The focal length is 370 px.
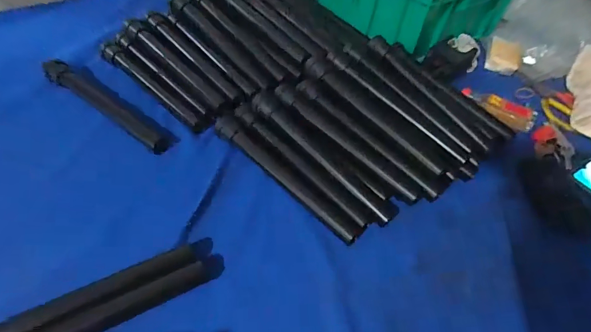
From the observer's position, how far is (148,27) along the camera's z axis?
0.625 meters

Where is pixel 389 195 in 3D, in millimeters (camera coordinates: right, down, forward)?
(119, 37, 470)

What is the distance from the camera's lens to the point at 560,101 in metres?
0.667

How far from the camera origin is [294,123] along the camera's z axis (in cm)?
51.9

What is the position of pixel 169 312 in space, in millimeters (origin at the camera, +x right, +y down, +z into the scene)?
(-128, 149, 376)

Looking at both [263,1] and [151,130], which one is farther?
[263,1]

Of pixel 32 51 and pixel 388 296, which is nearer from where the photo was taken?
pixel 388 296

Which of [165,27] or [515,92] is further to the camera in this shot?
[515,92]

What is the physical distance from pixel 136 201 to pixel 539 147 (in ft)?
1.995

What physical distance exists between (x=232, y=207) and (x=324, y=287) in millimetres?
148

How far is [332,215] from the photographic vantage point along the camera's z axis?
45.4 centimetres

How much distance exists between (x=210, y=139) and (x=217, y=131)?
0.015 m

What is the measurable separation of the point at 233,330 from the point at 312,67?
36.7 centimetres

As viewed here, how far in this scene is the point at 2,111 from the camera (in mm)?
547

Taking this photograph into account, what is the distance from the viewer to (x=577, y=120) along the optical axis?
0.604 metres

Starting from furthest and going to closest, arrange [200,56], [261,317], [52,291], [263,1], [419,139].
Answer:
[263,1] > [200,56] > [419,139] > [52,291] > [261,317]

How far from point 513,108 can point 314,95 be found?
0.343 metres

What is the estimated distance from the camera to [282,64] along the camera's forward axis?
2.012 feet

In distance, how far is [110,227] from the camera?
46.5 cm

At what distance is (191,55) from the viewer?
1.990 ft

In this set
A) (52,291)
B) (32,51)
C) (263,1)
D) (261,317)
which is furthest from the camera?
(32,51)

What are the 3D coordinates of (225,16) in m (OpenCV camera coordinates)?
(-0.120, -0.257, 0.646)

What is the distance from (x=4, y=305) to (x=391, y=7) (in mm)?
713
